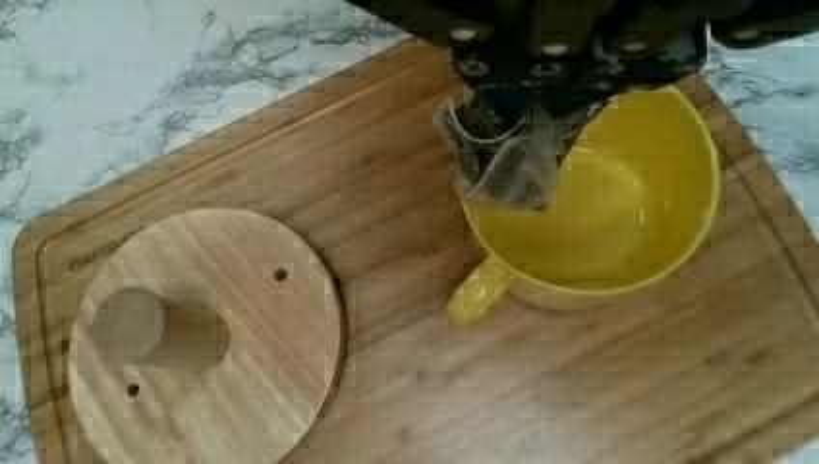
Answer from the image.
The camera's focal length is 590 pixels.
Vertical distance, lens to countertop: 33.7 cm
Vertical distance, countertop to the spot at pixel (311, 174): 1.8 cm
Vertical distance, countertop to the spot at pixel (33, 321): 1.6 cm
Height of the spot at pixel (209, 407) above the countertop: 4.5 cm
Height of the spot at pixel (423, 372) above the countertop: 1.9 cm
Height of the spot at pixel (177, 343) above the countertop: 9.4 cm
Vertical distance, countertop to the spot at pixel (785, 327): 1.5 cm
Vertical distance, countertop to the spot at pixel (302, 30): 0.0 cm
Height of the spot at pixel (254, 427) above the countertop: 4.4 cm
